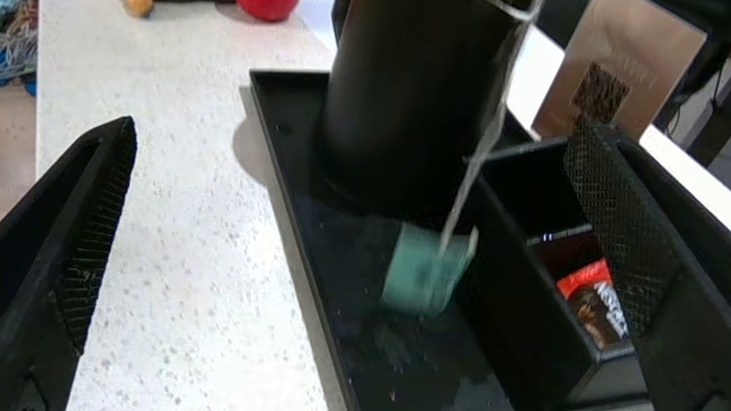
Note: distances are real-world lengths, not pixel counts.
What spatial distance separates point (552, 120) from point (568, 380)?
0.278 m

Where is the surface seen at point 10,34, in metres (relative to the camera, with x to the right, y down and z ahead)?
(-1.230, -0.592, 1.948)

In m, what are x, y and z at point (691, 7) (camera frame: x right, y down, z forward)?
(0.389, -0.239, 0.747)

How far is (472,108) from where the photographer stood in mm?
408

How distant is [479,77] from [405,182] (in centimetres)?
9.9

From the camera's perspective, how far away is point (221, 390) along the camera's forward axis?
13.00 inches

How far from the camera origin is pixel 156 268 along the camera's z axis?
0.384 meters

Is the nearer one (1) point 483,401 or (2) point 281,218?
(1) point 483,401

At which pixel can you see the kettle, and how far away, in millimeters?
(416,74), 389 millimeters

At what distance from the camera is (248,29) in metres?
0.648

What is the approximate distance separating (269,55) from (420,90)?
0.272 metres

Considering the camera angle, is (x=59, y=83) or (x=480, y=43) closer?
(x=480, y=43)

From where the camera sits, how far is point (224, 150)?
486 mm

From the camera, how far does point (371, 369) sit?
0.355 meters

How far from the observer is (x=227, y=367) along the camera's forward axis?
13.43 inches

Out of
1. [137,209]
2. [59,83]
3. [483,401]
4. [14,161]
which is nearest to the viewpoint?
[483,401]

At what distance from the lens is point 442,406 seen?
1.138 feet

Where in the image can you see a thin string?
[511,56]

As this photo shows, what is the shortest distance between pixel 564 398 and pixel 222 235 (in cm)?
23.2
